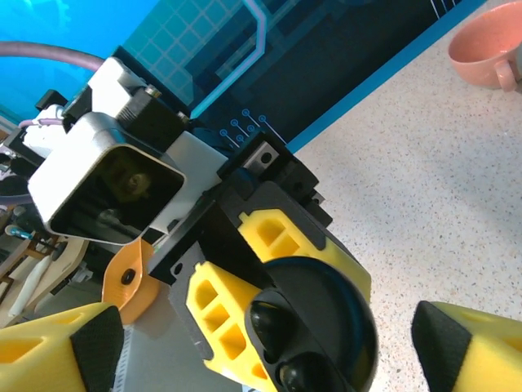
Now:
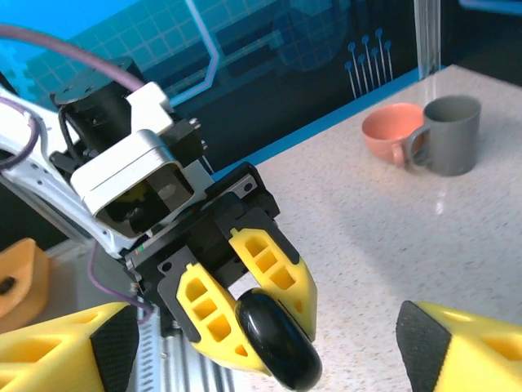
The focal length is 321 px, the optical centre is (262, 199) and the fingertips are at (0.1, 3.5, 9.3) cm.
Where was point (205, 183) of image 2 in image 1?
[215, 163]
